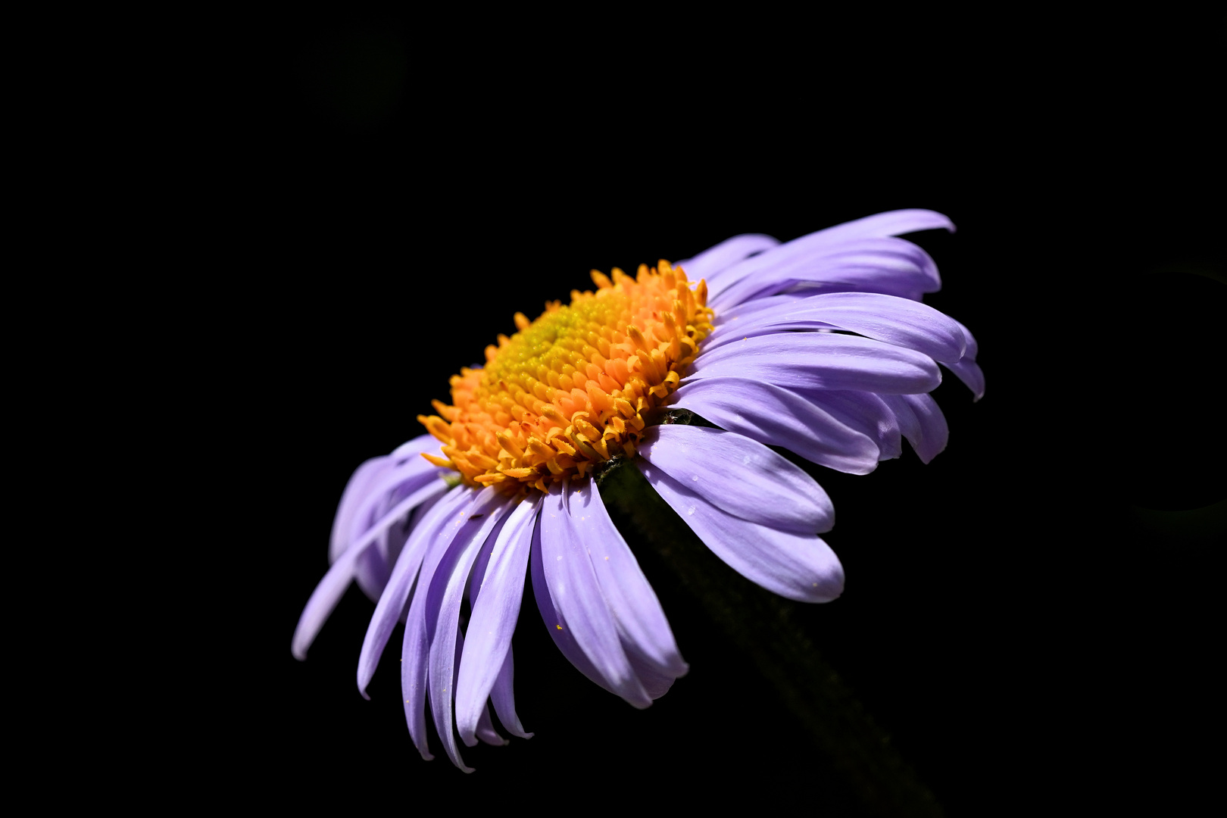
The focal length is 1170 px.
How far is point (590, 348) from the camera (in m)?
0.07
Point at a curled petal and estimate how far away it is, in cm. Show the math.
Location: (449, 611)
Opposite edges: (451, 760), (486, 488)
Size in the image = √((486 - 451)² + (760 - 488)²) = 274 px
Actual size ≈ 1.6 cm
Depth = focal length × actual size / size in the image = 1170 × 1.6 / 274 = 6.8 cm
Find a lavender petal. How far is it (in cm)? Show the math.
Location: (494, 617)
Opposite edges: (464, 740), (522, 502)
Size in the image = √((522 - 464)² + (740 - 502)²) = 245 px
Actual size ≈ 1.3 cm
Depth = focal length × actual size / size in the image = 1170 × 1.3 / 245 = 6.2 cm
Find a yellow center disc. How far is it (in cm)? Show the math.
Location: (572, 380)
Opposite edges: (447, 466), (704, 289)
Size in the image = √((704 - 447)² + (466 - 289)²) = 312 px
Actual size ≈ 2.0 cm
Depth = focal length × actual size / size in the image = 1170 × 2.0 / 312 = 7.5 cm
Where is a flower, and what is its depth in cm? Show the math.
Location: (593, 411)
Opposite edges: (298, 657), (951, 229)
Size in the image = √((951 - 298)² + (657 - 229)²) = 781 px
Actual size ≈ 4.5 cm
Depth = focal length × actual size / size in the image = 1170 × 4.5 / 781 = 6.7 cm
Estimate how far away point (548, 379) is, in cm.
7.4
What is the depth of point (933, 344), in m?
0.06
